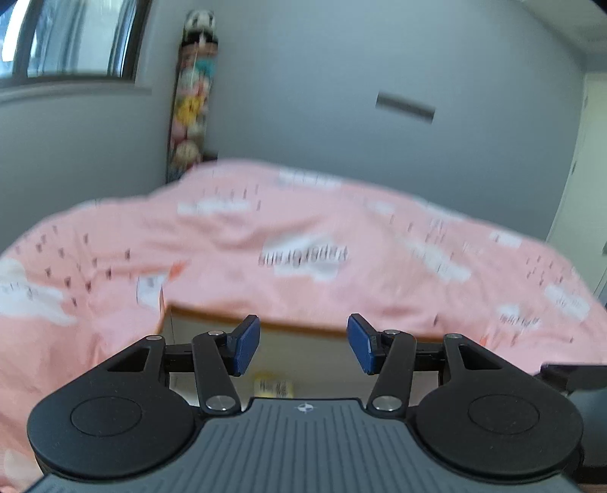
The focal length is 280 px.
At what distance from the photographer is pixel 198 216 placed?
22.64 inches

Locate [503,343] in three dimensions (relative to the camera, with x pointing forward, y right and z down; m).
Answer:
(0.440, 0.395, 0.180)

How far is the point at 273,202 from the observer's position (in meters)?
0.675

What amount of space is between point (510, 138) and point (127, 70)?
271.0 cm

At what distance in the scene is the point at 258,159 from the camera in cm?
198.0

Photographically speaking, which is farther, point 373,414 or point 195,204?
point 195,204

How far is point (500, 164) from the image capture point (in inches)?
67.76

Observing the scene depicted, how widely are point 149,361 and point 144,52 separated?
1932 mm

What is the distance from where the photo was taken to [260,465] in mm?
42

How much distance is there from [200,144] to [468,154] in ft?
6.502

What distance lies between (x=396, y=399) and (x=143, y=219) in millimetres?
609

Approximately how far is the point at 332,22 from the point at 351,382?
2.106m

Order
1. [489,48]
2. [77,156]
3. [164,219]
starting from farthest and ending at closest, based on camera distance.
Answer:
[489,48] > [77,156] > [164,219]

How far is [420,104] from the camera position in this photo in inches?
65.29

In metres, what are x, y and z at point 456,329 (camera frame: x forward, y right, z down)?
(0.434, 0.265, 0.135)

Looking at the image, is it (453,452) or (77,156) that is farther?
(77,156)

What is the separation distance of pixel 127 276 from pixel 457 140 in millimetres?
2105

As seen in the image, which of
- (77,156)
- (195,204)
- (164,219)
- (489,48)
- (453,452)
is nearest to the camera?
(453,452)

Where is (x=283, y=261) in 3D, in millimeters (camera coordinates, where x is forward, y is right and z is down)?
(548, -43, 17)

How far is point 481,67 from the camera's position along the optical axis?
4.709ft

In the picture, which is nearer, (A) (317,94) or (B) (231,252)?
(B) (231,252)

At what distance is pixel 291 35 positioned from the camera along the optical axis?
5.049 feet

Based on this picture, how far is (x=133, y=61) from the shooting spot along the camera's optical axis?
119.7cm
